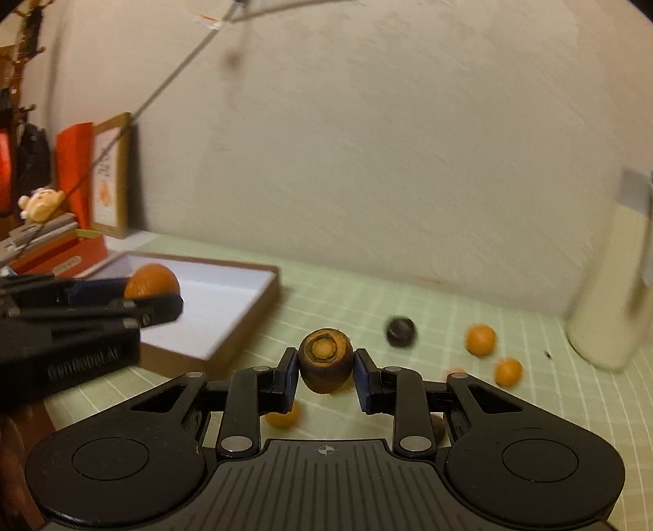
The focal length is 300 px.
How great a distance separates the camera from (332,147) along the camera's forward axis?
1.582ft

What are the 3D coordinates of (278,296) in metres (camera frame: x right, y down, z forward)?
(-0.071, 0.021, 0.455)

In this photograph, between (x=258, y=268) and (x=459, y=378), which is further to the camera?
(x=258, y=268)

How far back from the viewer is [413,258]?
0.505m

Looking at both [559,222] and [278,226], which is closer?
[559,222]

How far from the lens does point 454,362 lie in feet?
1.093

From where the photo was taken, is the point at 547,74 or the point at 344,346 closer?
the point at 344,346

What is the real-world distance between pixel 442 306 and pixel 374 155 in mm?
261

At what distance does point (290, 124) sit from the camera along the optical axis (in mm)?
493

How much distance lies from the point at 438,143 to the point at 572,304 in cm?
35.8

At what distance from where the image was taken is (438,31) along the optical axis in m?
0.323

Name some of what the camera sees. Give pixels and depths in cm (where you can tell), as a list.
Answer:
- green-checked tabletop (571, 408): 24.3 cm
- cream jug (612, 302)

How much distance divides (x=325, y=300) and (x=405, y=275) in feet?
0.529

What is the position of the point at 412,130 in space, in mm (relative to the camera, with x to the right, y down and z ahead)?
(135, -235, 417)

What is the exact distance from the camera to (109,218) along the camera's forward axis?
721mm

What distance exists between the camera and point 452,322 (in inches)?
15.92

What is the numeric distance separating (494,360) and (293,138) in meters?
0.476

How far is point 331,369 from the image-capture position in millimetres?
132
